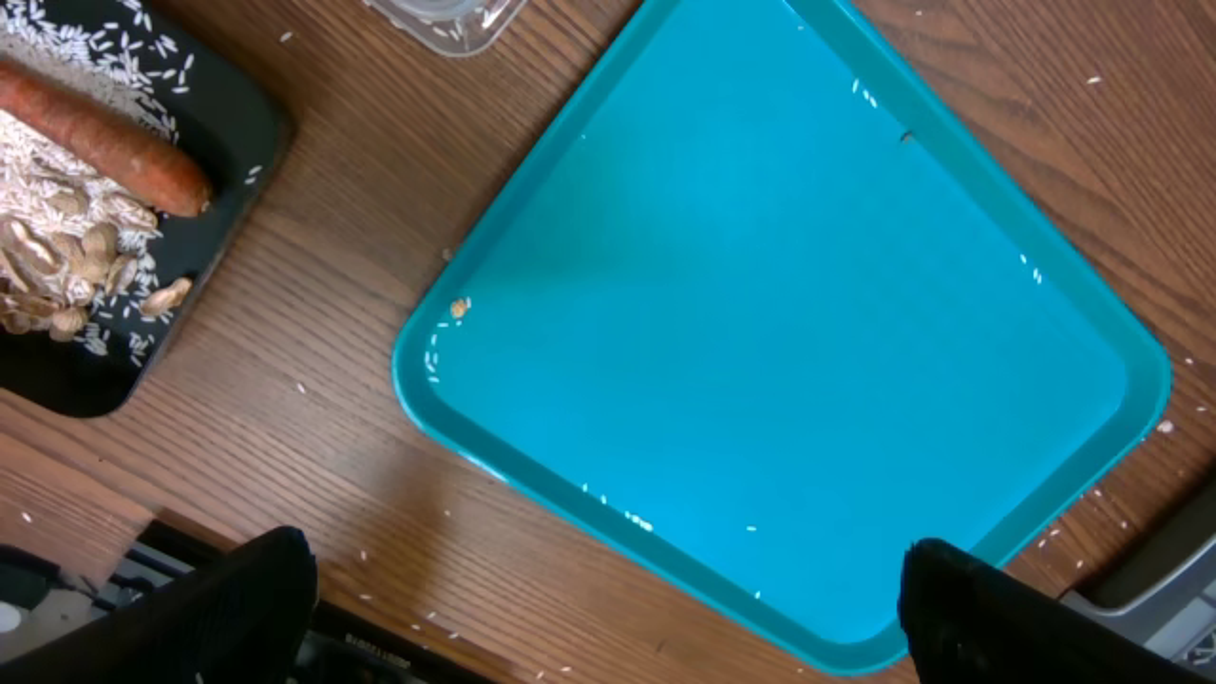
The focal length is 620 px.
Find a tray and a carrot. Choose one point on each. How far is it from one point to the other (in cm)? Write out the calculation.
Tray: pixel (791, 360), depth ≈ 36.4 cm
Carrot: pixel (149, 168), depth ≈ 26.0 cm
Gap across the image ≈ 31.5 cm
Depth gap = 36.4 - 26.0 = 10.4 cm
Total distance = √(gap across the image² + depth gap²) = √(31.5² + 10.4²) = 33.2 cm
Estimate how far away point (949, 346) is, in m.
0.37
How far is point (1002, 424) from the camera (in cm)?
39.8
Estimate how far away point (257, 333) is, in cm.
32.2
